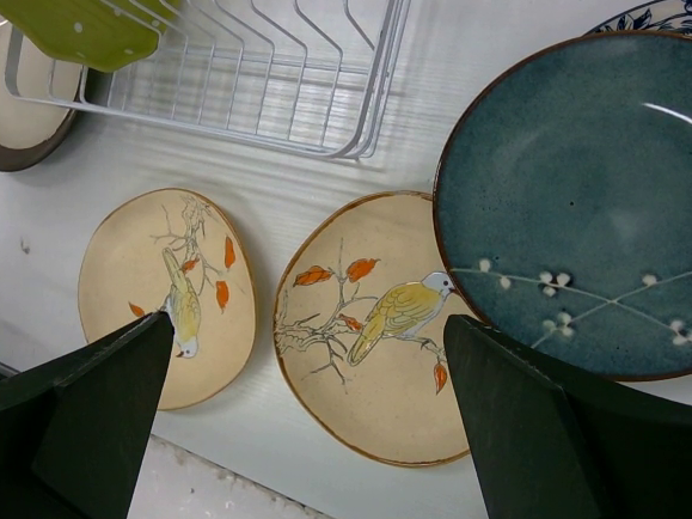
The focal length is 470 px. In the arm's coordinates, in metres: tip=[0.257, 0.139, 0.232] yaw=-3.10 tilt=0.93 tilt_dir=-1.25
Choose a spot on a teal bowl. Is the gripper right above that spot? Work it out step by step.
Teal bowl: at (573, 199)
Where the gripper would land: (414, 289)
Gap right in the image: about 0.106 m
Gap up in the image: about 0.060 m
Image right, in the arm's axes = (cos(yaw), sin(yaw)) = (cos(-3.10), sin(-3.10)) = (-0.999, -0.042)
Image up, in the arm's axes = (-sin(yaw), cos(yaw)) = (0.042, -0.999)
Move = gap right * image right + gap up * image up = 0.106 * (-0.999, -0.042) + 0.060 * (0.042, -0.999) = (-0.103, -0.064) m
New position = tip + move = (0.257, 0.139) + (-0.103, -0.064) = (0.154, 0.075) m
Length of the move = sqrt((-0.103)^2 + (-0.064)^2) = 0.121 m
Lined up (within 0.02 m)? 0.121 >= 0.02, so no
